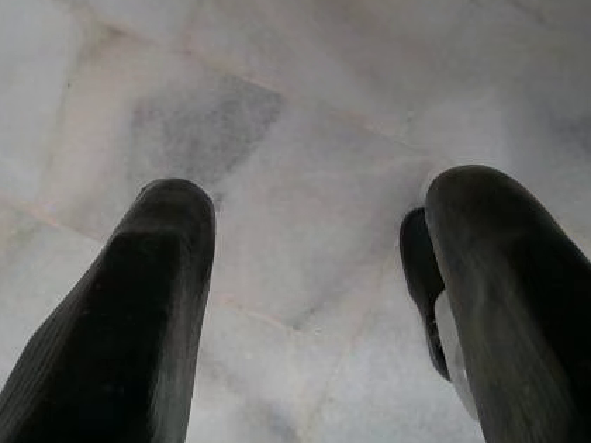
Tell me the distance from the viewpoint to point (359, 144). 64.1 cm
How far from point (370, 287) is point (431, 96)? 22.3 cm
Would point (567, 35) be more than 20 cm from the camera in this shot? Yes
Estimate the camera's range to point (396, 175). 63.8 cm
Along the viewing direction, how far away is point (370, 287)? 65.7 cm
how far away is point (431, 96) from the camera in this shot 62.8 cm
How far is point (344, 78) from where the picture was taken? 63.9 cm
